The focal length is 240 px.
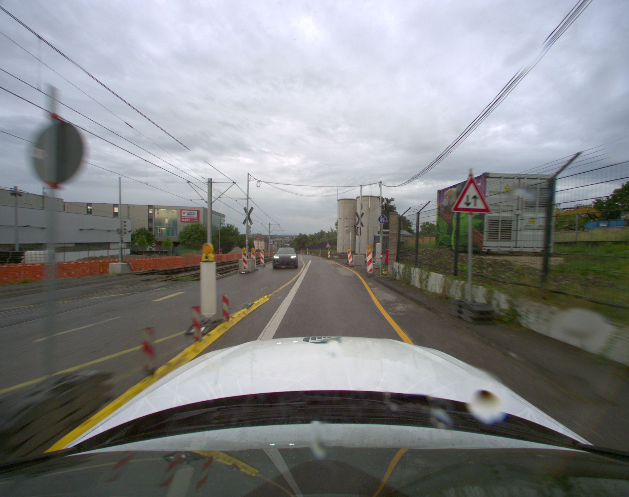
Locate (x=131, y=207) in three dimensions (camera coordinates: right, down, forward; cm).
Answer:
(-6010, -1268, 7561)

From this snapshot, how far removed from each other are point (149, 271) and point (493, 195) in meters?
20.7

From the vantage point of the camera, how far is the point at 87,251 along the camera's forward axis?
37734 millimetres

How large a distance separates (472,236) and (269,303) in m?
7.38

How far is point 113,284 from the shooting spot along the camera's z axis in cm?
1042

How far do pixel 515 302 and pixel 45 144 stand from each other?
258 inches

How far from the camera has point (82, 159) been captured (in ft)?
7.16

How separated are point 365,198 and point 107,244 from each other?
4520 cm

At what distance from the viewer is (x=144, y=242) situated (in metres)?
56.3

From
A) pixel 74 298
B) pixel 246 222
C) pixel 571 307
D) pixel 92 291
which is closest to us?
pixel 571 307

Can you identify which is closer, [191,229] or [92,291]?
[92,291]

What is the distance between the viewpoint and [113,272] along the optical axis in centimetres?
1594

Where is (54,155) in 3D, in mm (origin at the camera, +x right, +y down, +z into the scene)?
(-2004, -684, 1787)

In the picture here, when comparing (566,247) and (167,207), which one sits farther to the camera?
(167,207)

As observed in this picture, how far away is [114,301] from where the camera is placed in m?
6.88

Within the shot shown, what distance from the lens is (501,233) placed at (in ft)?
26.0

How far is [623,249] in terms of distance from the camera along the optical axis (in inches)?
281

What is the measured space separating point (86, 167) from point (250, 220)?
14.5 m

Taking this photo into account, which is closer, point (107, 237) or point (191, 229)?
point (107, 237)

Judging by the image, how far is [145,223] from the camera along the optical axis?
250 feet

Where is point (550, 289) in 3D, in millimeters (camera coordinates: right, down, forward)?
(3878, 702, 3931)

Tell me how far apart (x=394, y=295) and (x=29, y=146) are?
764cm

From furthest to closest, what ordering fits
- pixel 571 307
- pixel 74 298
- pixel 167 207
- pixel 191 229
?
pixel 167 207 > pixel 191 229 > pixel 74 298 > pixel 571 307
